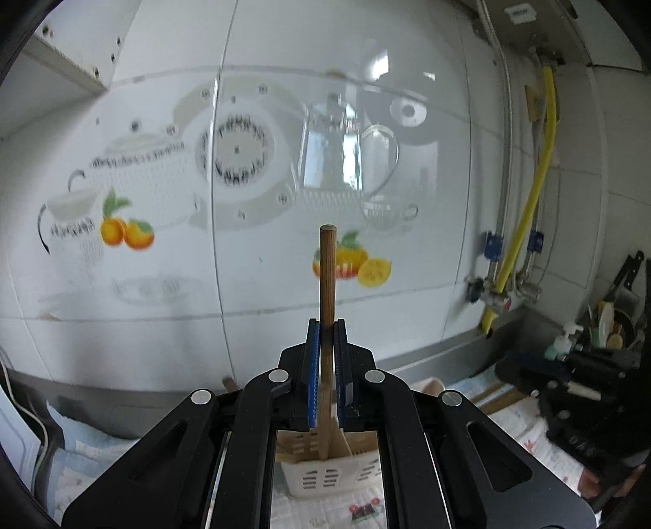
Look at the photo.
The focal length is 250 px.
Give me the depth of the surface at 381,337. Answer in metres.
About 0.333 m.
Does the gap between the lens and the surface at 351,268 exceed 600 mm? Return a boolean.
False
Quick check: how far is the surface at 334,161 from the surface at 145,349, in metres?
~0.297 m
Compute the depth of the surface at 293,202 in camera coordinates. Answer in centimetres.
The camera is 23.8 cm from the surface at 293,202.
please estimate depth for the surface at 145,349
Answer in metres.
It's about 0.221 m away.
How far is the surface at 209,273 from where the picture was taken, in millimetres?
228 mm from the camera.
